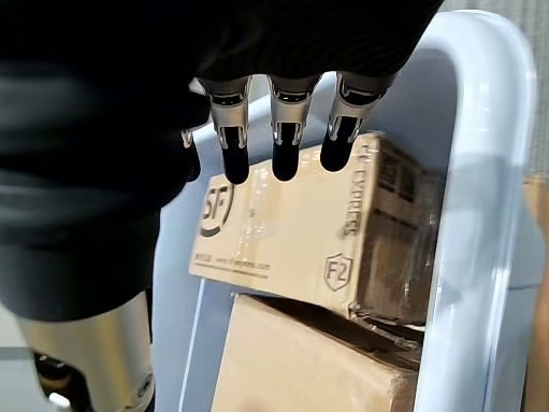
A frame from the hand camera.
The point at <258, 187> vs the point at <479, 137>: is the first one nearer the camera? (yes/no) no
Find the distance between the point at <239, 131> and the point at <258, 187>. 7.6 inches
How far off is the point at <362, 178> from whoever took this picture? 9.6 inches
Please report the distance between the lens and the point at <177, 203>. 17.5 inches
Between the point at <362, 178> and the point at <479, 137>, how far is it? 4.0 inches
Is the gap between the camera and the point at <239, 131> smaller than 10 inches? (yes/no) yes
